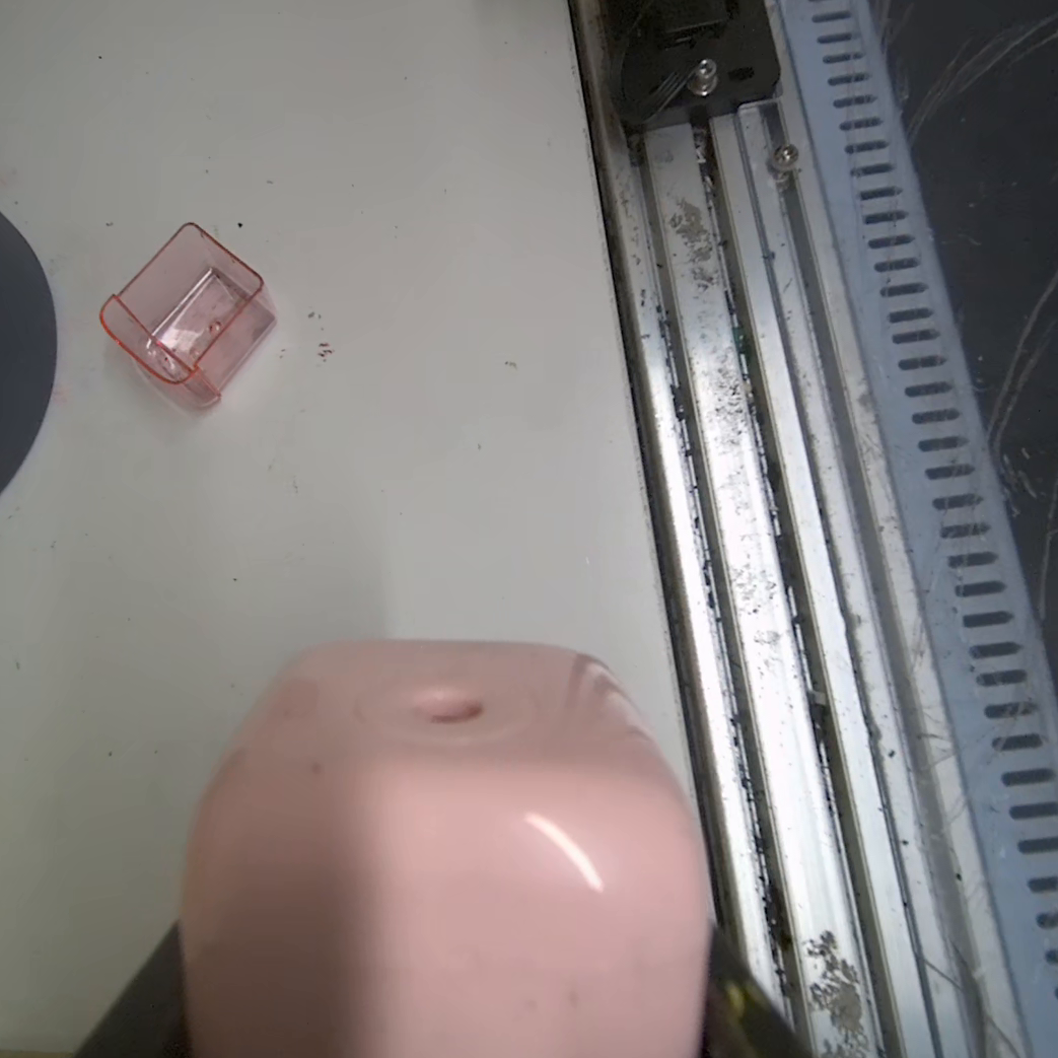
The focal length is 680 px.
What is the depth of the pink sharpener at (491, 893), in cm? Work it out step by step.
Real span ≈ 5.1 cm
Opposite edges: (183, 893), (708, 893)
Apparent span = 708 - 183 = 525 px
Depth = focal length * real span / apparent span = 680 * 5.1 / 525 = 6.6 cm
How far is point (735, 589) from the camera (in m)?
0.277
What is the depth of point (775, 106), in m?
0.312
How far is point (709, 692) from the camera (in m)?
0.272
